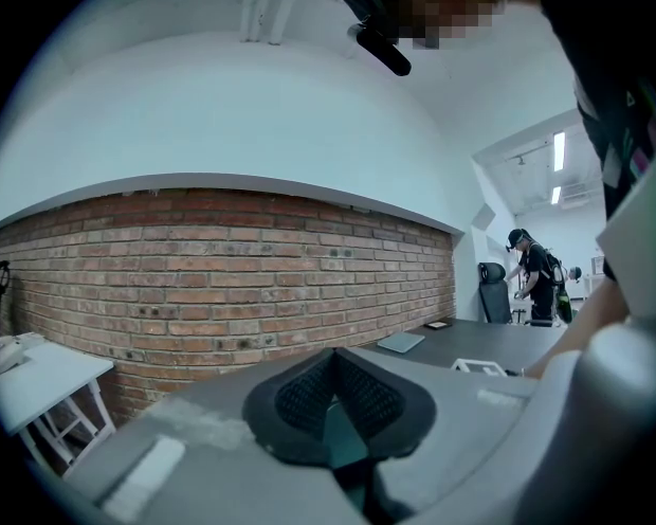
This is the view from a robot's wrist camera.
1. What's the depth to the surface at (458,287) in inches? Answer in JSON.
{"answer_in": 41.7}
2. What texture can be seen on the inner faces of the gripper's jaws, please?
A grid of small raised bumps.
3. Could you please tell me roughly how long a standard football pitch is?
A standard football pitch is usually about 100 to 110 metres long.
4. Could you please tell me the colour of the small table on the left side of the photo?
The small table on the left is white.
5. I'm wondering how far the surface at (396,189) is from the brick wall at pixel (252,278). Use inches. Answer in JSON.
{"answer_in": 29.7}
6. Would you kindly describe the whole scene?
This is a wide, rounded view of an indoor workspace, with a gripper pointing over a grey tabletop. Behind it is a wall with exposed brick below and a plain pale surface above. On the right, a person in dark clothing and a cap stands near a black chair, and part of another person is visible close to the camera.
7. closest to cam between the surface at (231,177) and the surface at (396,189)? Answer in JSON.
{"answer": "surface at (231,177)"}
